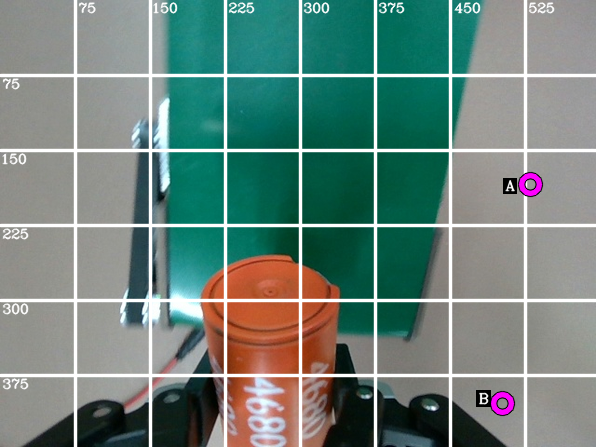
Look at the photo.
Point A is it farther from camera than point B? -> No
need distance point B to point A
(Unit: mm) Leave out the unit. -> 207
